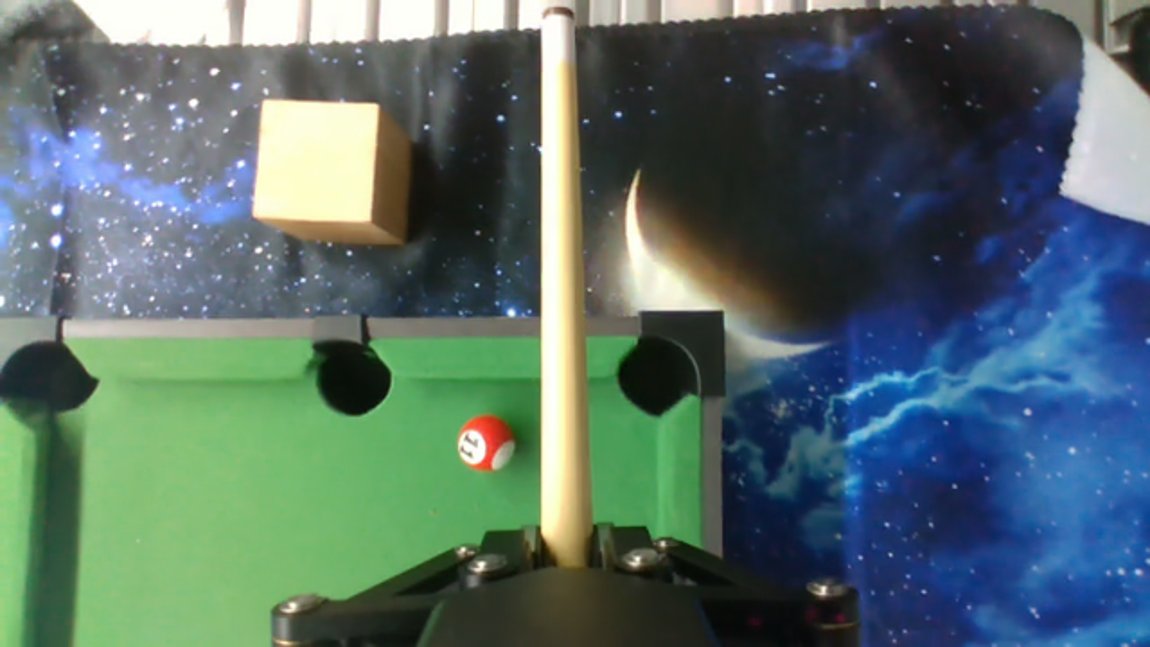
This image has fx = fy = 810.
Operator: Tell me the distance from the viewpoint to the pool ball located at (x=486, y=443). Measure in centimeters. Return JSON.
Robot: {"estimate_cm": 35}
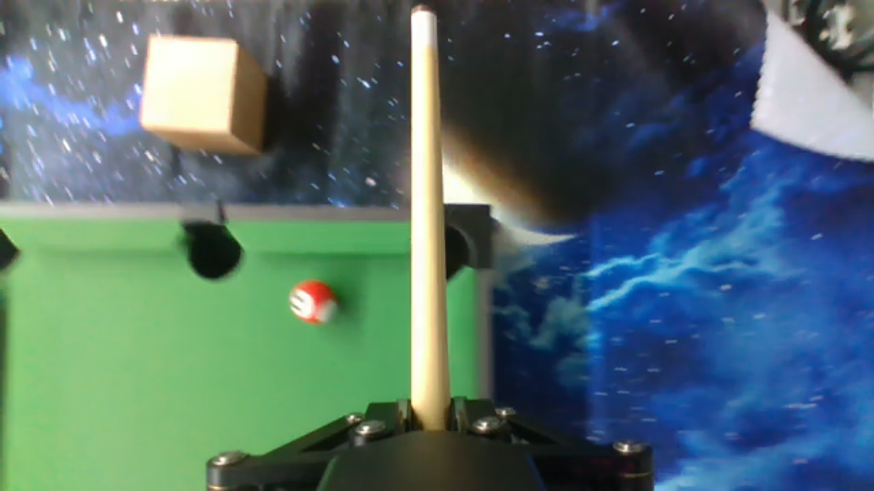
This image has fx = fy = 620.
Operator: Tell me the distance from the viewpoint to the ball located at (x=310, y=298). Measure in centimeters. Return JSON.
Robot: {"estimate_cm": 35}
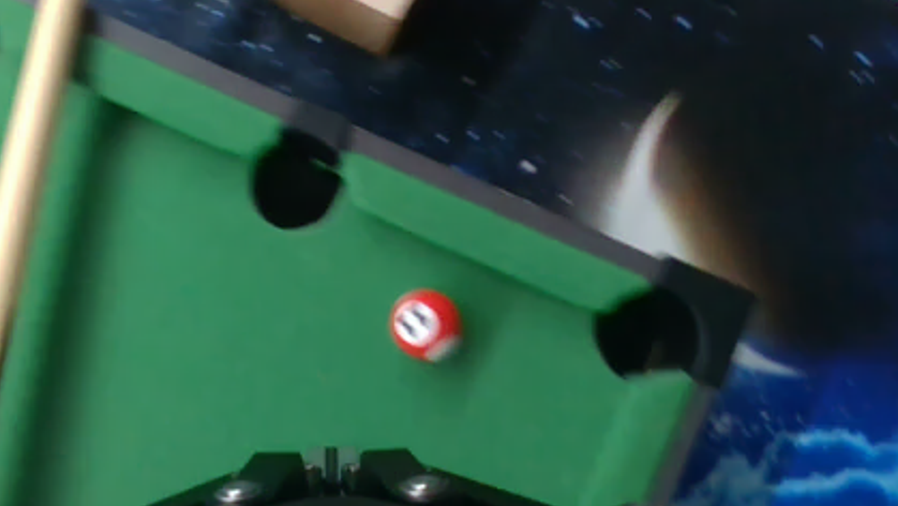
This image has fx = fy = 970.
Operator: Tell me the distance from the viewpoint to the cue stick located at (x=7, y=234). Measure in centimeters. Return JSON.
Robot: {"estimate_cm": 33}
